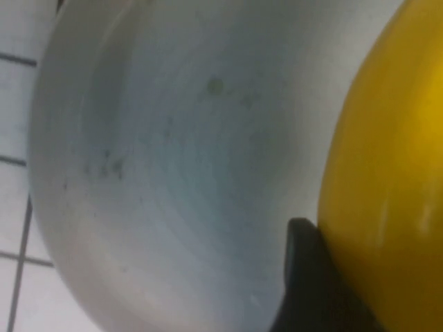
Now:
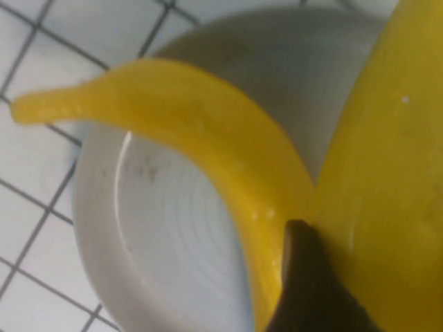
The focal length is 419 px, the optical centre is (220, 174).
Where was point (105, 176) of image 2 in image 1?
[67, 191]
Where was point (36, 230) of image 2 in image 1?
[15, 289]
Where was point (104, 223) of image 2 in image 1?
[86, 245]
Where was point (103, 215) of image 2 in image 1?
[81, 236]
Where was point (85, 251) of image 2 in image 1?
[74, 281]
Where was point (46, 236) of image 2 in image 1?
[28, 291]
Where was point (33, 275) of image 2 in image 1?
out of view
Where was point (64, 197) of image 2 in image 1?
[32, 238]
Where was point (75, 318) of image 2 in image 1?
out of view
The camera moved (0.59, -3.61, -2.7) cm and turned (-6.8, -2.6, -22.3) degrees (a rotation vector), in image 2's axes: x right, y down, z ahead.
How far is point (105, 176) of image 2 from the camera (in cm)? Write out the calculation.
In image 1: (67, 191)
Lens distortion: small
With the camera's turn undone = (67, 191) rotated by (6.8, 2.6, 22.3) degrees = (101, 87)
Parallax in y = 87 - 176 = -89 px
Pixels from centre = 87 - 174 = -87 px
Depth = (focal length × move down - pixels from centre × move ahead) / parallax = (419 × (-3.61) - (-87) × (-2.7)) / (-89) = (-1512.59 - 234.9) / (-89) = -1747.49 / (-89) = 19.6 cm
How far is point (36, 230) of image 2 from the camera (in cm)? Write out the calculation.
In image 1: (15, 289)
Lens distortion: small
With the camera's turn undone = (15, 289) rotated by (6.8, 2.6, 22.3) degrees = (23, 157)
Parallax in y = 157 - 230 = -73 px
Pixels from centre = 157 - 174 = -17 px
Depth = (focal length × move down - pixels from centre × move ahead) / parallax = (419 × (-3.61) - (-17) × (-2.7)) / (-73) = (-1512.59 - 45.9) / (-73) = -1558.49 / (-73) = 21.3 cm
